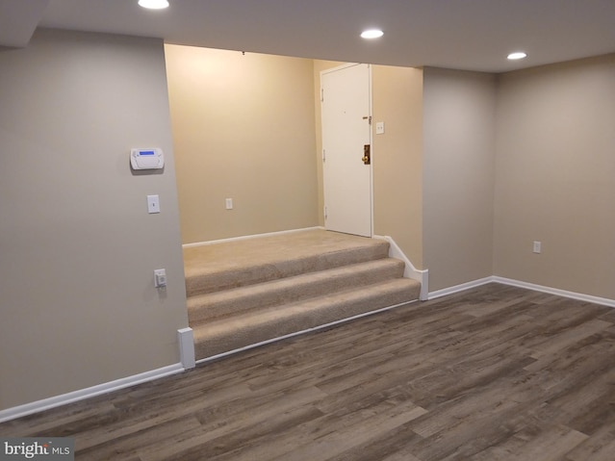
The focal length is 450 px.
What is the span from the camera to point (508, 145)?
4761 mm

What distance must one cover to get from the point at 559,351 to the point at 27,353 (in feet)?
11.7

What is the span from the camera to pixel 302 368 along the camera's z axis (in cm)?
316

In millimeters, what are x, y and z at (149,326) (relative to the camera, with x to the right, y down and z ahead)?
(-1074, 655, 3059)

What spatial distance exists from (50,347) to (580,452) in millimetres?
2966

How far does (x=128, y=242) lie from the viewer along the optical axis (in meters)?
2.92

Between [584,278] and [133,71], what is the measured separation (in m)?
4.30

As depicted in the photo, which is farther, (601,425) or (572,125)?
(572,125)

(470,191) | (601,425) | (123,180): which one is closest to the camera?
(601,425)

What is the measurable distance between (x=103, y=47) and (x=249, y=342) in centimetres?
226

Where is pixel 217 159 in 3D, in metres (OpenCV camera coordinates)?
(-0.98, -0.77, 4.89)

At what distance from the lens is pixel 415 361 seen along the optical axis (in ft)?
10.5

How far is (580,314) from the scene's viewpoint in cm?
400

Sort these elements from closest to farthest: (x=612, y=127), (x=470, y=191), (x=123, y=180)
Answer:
1. (x=123, y=180)
2. (x=612, y=127)
3. (x=470, y=191)

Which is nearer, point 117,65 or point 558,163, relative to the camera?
point 117,65

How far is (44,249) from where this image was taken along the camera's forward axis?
2664 mm

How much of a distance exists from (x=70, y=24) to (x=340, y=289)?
291 cm

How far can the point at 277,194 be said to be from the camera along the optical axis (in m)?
5.39

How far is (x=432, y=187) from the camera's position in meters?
4.39

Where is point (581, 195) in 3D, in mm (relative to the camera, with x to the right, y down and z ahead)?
(2582, -326, 4237)

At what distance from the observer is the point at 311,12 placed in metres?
2.42

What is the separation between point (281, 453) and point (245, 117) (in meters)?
3.74
